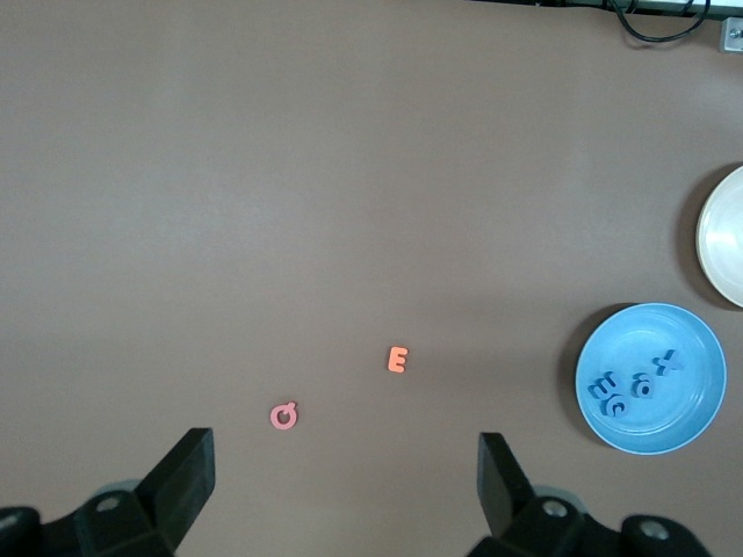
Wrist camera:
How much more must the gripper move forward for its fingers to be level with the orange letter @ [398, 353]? 16 in
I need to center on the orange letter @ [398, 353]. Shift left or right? right
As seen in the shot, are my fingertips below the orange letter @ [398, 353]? yes
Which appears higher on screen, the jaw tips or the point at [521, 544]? the jaw tips
